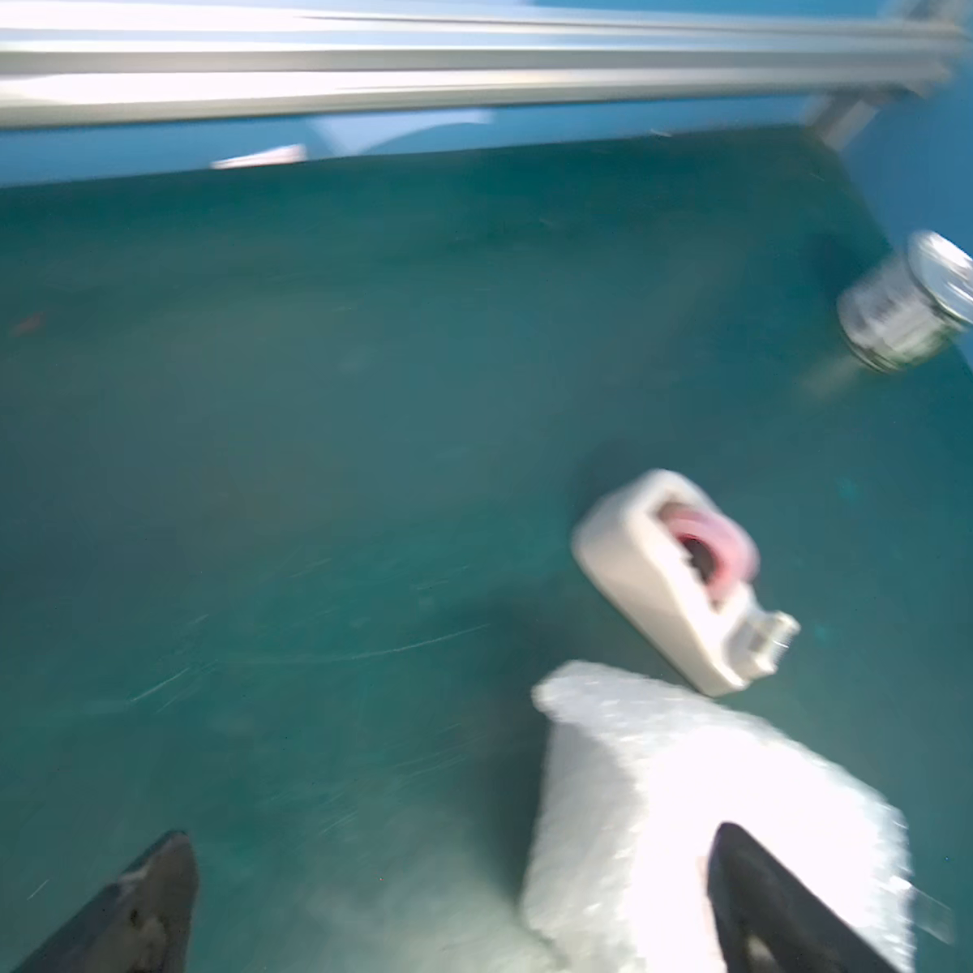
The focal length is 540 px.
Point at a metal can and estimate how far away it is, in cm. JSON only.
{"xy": [916, 304], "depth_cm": 40.0}
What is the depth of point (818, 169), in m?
0.501
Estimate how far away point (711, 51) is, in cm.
36.1
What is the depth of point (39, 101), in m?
0.231
